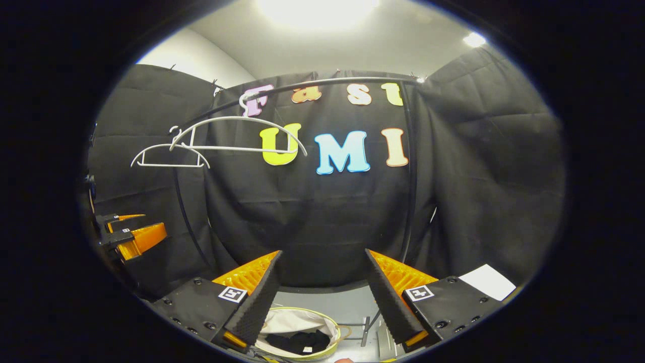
Tell me by how much the point at (307, 67) is farther from the camera than the point at (359, 175).

15.4 centimeters

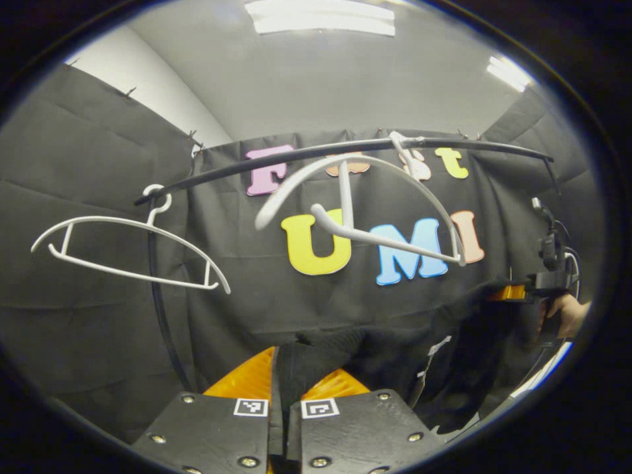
Tell me by how much the point at (238, 158) is farther from the camera than the point at (445, 283).

35.0 centimeters

